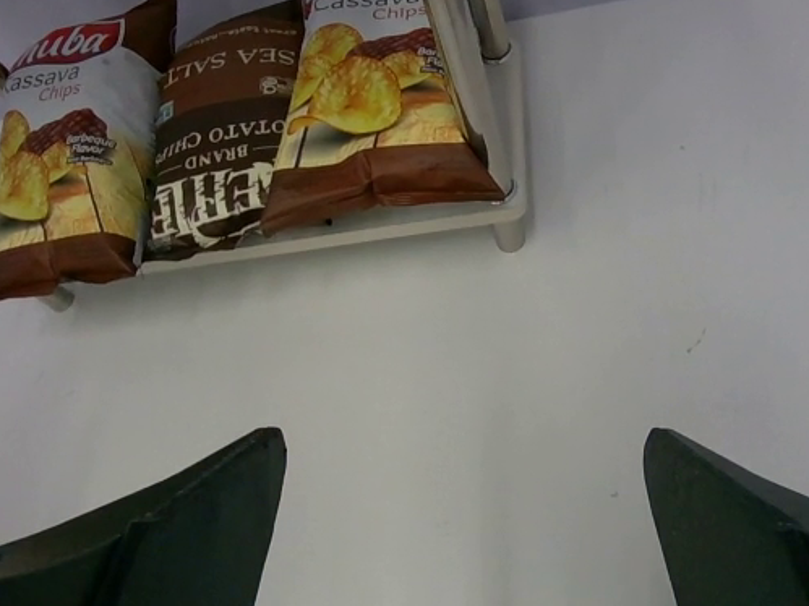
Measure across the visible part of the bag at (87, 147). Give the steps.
Physical span ≈ 12.8 cm
Endpoints: (0, 135), (151, 156)
Span in the image = √((151 − 0)² + (156 − 135)²) = 152 px
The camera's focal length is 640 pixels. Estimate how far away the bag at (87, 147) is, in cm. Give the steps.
Depth = focal length × physical span ÷ span in the image = 640 × 12.8 ÷ 152 = 53.9 cm
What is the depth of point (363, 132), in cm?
44.5
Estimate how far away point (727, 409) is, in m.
0.438
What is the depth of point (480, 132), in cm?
41.9
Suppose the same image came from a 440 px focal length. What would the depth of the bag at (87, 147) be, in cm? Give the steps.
Depth = focal length × physical span ÷ span in the image = 440 × 12.8 ÷ 152 = 37.1 cm
